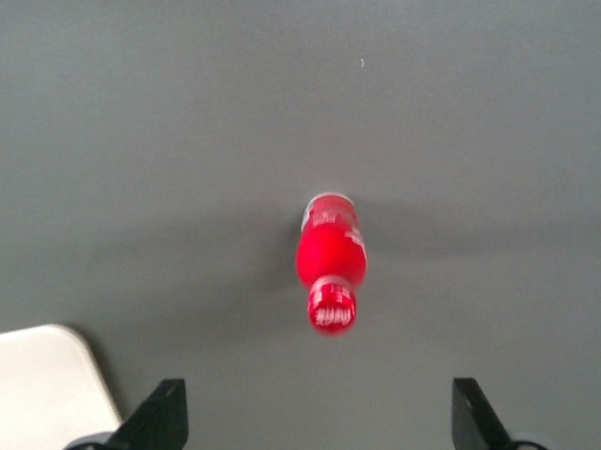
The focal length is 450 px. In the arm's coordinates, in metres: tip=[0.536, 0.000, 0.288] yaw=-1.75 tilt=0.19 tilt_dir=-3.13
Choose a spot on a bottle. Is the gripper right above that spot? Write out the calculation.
Bottle: at (332, 260)
Going straight down, the gripper lands at: (320, 235)
Offset right in the picture ≈ 0.008 m
Offset up in the picture ≈ -0.008 m
Picture right, in the arm's axes = (cos(yaw), sin(yaw)) = (cos(-1.75), sin(-1.75)) = (-0.178, -0.984)
Picture up, in the arm's axes = (-sin(yaw), cos(yaw)) = (0.984, -0.178)
Move = offset right × picture right + offset up × picture up = 0.008 × (-0.178, -0.984) + (-0.008) × (0.984, -0.178) = (-0.009, -0.006) m
New position = tip + move = (0.536, 0.000) + (-0.009, -0.006) = (0.527, -0.006) m
Distance to move = √((-0.009)² + (-0.006)²) = 0.011 m
Lined up (within 0.02 m)? 0.011 < 0.02, so yes
